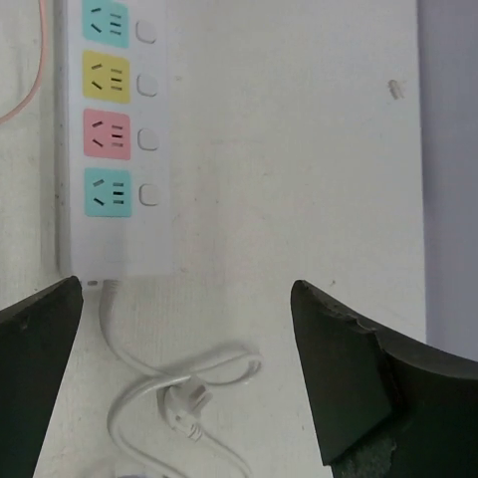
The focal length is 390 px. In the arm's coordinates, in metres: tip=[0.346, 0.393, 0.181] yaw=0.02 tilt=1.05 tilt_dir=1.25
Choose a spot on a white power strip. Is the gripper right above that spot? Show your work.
White power strip: pixel (114, 141)
Going straight down, the gripper lands at: (91, 279)
Error right in the image ≈ 0.013 m
Error up in the image ≈ 0.099 m
Image right, in the arm's axes = (cos(yaw), sin(yaw)) = (cos(0.02), sin(0.02)) = (1.000, 0.020)
Image up, in the arm's axes = (-sin(yaw), cos(yaw)) = (-0.020, 1.000)
Move = error right × image right + error up × image up = 0.013 × (1.000, 0.020) + 0.099 × (-0.020, 1.000) = (0.011, 0.099) m
Goal = tip + move = (0.346, 0.393) + (0.011, 0.099) = (0.357, 0.492) m
Distance to move = √(0.011² + 0.099²) = 0.100 m
Lined up (within 0.02 m)? 0.100 ≥ 0.02, so no
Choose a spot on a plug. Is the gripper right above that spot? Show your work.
Plug: pixel (186, 398)
Going straight down, the gripper lands at: (91, 279)
Error right in the image ≈ 0.082 m
Error up in the image ≈ -0.097 m
Image right, in the arm's axes = (cos(yaw), sin(yaw)) = (cos(0.02), sin(0.02)) = (1.000, 0.020)
Image up, in the arm's axes = (-sin(yaw), cos(yaw)) = (-0.020, 1.000)
Move = error right × image right + error up × image up = 0.082 × (1.000, 0.020) + (-0.097) × (-0.020, 1.000) = (0.084, -0.095) m
Goal = tip + move = (0.346, 0.393) + (0.084, -0.095) = (0.430, 0.298) m
Distance to move = √(0.084² + (-0.095)²) = 0.127 m
Lined up (within 0.02 m)? 0.127 ≥ 0.02, so no
